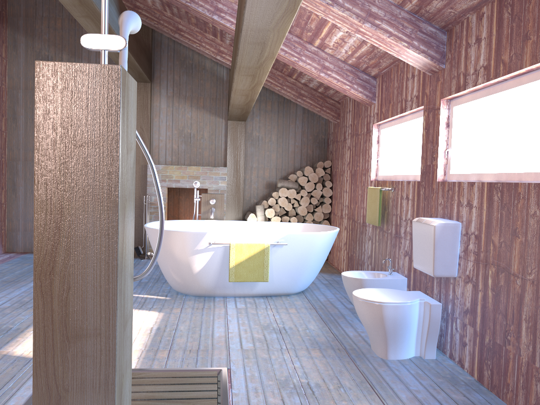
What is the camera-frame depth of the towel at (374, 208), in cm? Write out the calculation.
Edge pixels: (375, 187), (373, 225)
Physical size parallel to the image plane ≈ 36.6 cm
Size in the image = √((375 − 373)² + (225 − 187)²) = 38 px
Focal length ≈ 470 px
Depth = focal length × physical size / size in the image = 470 × 36.6 / 38 = 452.7 cm
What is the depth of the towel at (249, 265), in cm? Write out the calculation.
Edge pixels: (229, 262), (269, 262)
Physical size parallel to the image plane ≈ 36.6 cm
Size in the image = 269 − 229 = 40 px
Depth = focal length × physical size / size in the image = 470 × 36.6 / 40 = 430.1 cm
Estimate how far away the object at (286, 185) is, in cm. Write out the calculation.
Edge pixels: (276, 183), (298, 185)
Physical size parallel to the image plane ≈ 30.9 cm
Size in the image = √((298 − 276)² + (185 − 183)²) = 22 px
Depth = focal length × physical size / size in the image = 470 × 30.9 / 22 = 660.1 cm
